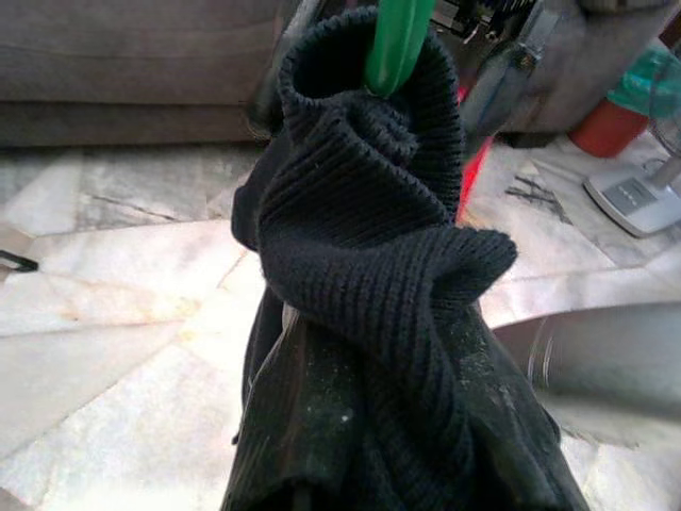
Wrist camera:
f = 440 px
Q: Work out how much farther the point at (198, 276) lies from the camera than the point at (199, 474) does. Use millimetres.
A: 205 millimetres
Q: From the camera, how far is the point at (599, 224), in millimetres?
A: 1309 millimetres
Q: Need to know the nearer one: the point at (10, 429) or the point at (227, 298).
A: The point at (10, 429)
Q: What distance is the point at (544, 259) from the camera at, in millimetres?
A: 1186 millimetres
